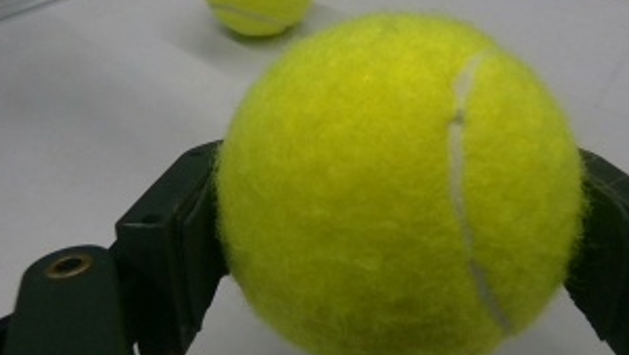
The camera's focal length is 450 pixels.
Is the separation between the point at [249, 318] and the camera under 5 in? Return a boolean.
False
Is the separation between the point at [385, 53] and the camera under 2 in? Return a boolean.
False
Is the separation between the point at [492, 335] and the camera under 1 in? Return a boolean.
False
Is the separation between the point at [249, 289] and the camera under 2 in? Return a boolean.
False
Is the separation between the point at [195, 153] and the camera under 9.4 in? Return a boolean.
True
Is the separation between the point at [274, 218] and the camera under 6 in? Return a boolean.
True
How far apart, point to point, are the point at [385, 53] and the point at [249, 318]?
My estimate is 4.5 in.
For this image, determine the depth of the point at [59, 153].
8.3 in from the camera.
